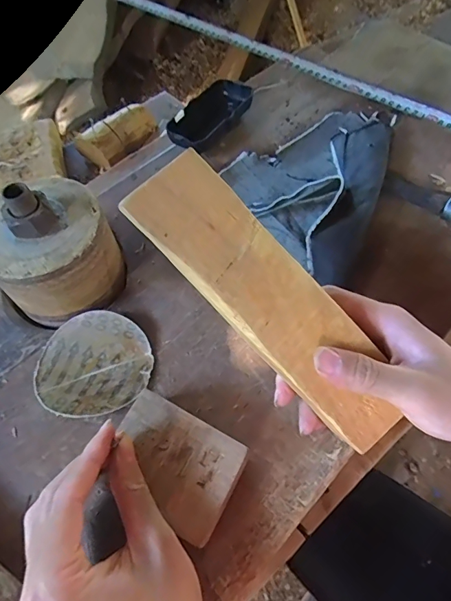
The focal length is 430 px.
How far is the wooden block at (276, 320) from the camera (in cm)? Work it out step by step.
Endpoints: (153, 175), (393, 425)
Real span ≈ 20.3 cm
Span in pixels = √((393 − 153)² + (425 − 175)²) = 347 px
Depth = focal length × real span / span in pixels = 430 × 20.3 / 347 = 25.2 cm
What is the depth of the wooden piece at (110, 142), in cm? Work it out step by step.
Endpoints: (84, 157), (150, 112)
Real span ≈ 11.4 cm
Span in pixels = √((150 − 84)² + (157 − 112)²) = 80 px
Depth = focal length × real span / span in pixels = 430 × 11.4 / 80 = 61.3 cm
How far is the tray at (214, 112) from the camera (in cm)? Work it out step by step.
Endpoints: (176, 145), (245, 84)
Real span ≈ 10.2 cm
Span in pixels = √((245 − 176)² + (145 − 84)²) = 92 px
Depth = focal length × real span / span in pixels = 430 × 10.2 / 92 = 47.7 cm
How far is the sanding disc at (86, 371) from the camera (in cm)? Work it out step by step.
Endpoints: (35, 367), (153, 367)
Real span ≈ 9.4 cm
Span in pixels = 153 − 35 = 118 px
Depth = focal length × real span / span in pixels = 430 × 9.4 / 118 = 34.3 cm
